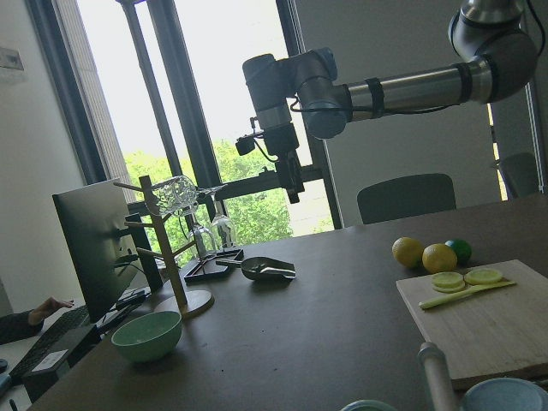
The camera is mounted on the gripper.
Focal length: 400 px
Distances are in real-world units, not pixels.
The point at column 374, row 258 and the point at column 398, row 207 are 936 millimeters apart.
The distance from the camera to the point at column 393, row 269 is 915 millimeters.
How much farther the point at column 312, row 249 is than the point at column 184, row 367 from the camera: 509 millimeters.
The camera sees the point at column 374, row 258 at a depth of 1013 millimeters.
The distance from the camera to the point at column 398, row 207 is 1879 millimeters.
